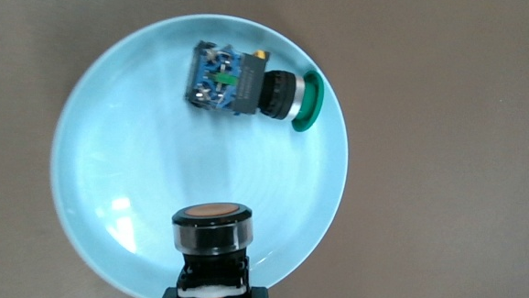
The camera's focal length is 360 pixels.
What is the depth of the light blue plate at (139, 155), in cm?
22.1
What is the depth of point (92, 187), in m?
0.215
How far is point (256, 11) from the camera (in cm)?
22.1
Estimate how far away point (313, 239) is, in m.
0.259
